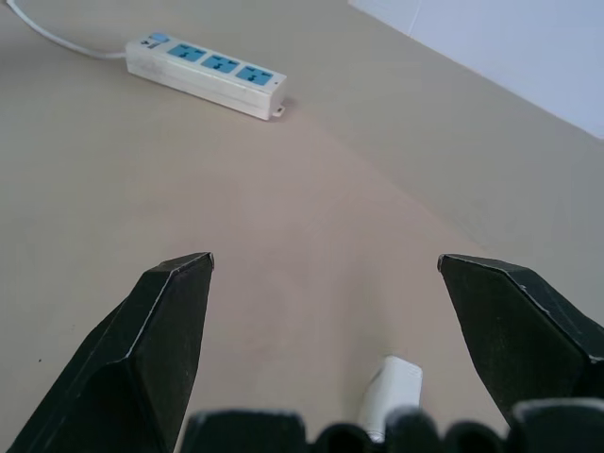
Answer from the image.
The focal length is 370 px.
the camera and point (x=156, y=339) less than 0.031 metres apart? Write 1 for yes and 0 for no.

0

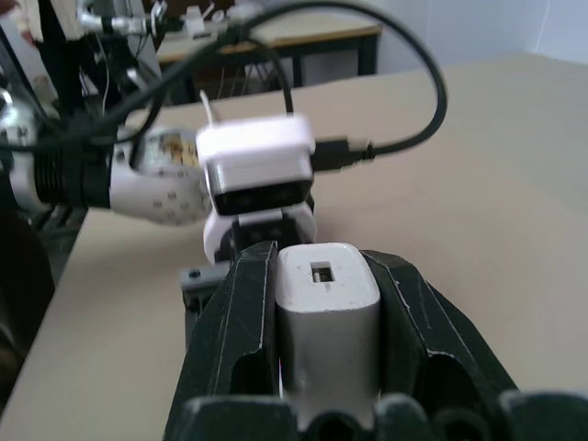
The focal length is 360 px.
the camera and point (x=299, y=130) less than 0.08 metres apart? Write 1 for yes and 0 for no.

0

